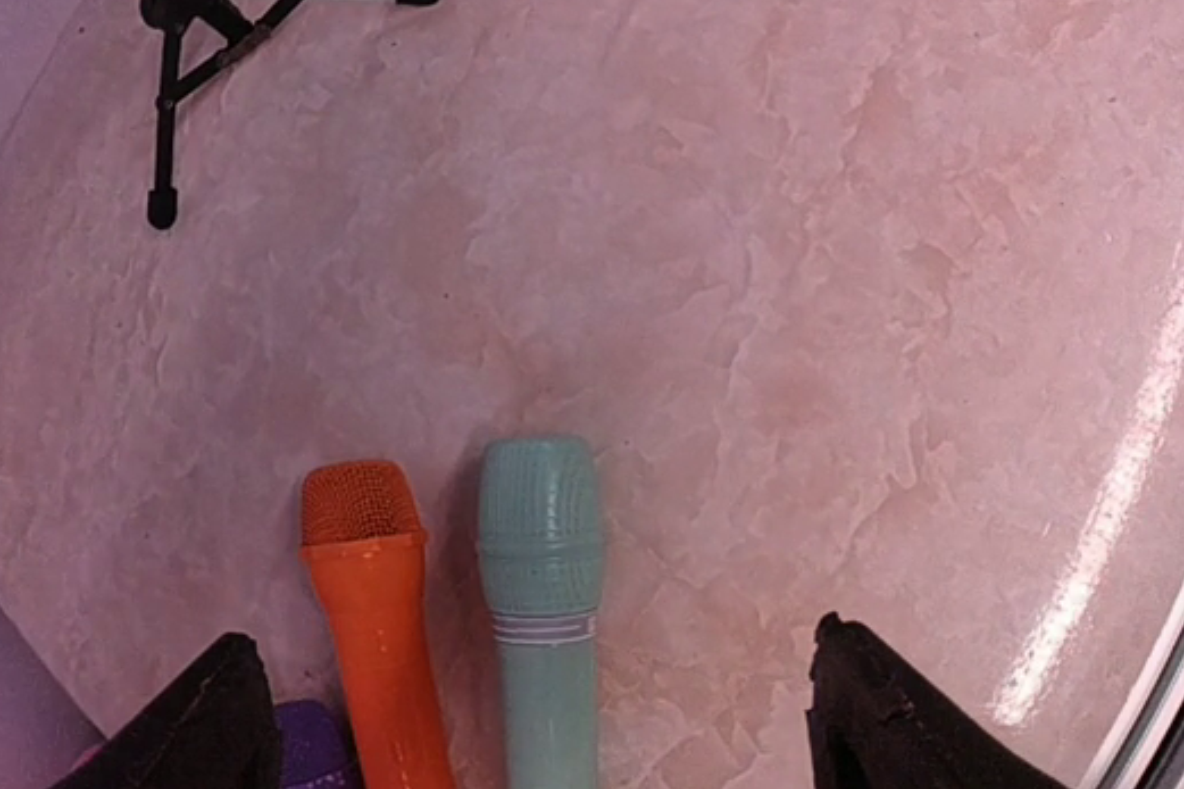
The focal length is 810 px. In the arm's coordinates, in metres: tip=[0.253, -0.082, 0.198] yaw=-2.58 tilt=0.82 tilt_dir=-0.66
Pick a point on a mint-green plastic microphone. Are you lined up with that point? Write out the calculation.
Mint-green plastic microphone: at (542, 542)
Spot straight below the gripper: (727, 568)
Offset right in the image ≈ -0.056 m
Offset up in the image ≈ 0.013 m
Image right, in the arm's axes = (cos(yaw), sin(yaw)) = (cos(-2.58), sin(-2.58)) = (-0.846, -0.533)
Image up, in the arm's axes = (-sin(yaw), cos(yaw)) = (0.533, -0.846)
Move = offset right × image right + offset up × image up = -0.056 × (-0.846, -0.533) + 0.013 × (0.533, -0.846) = (0.054, 0.019) m
New position = tip + move = (0.253, -0.082) + (0.054, 0.019) = (0.307, -0.063) m
Distance to move = √(0.054² + 0.019²) = 0.057 m
Lined up (within 0.02 m)? 0.057 ≥ 0.02, so no
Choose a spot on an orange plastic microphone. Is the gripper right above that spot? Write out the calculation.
Orange plastic microphone: at (364, 537)
Spot straight below the gripper: (727, 568)
Offset right in the image ≈ -0.119 m
Offset up in the image ≈ 0.014 m
Image right, in the arm's axes = (cos(yaw), sin(yaw)) = (cos(-2.58), sin(-2.58)) = (-0.846, -0.533)
Image up, in the arm's axes = (-sin(yaw), cos(yaw)) = (0.533, -0.846)
Move = offset right × image right + offset up × image up = -0.119 × (-0.846, -0.533) + 0.014 × (0.533, -0.846) = (0.108, 0.052) m
New position = tip + move = (0.253, -0.082) + (0.108, 0.052) = (0.361, -0.030) m
Distance to move = √(0.108² + 0.052²) = 0.120 m
Lined up (within 0.02 m)? 0.120 ≥ 0.02, so no
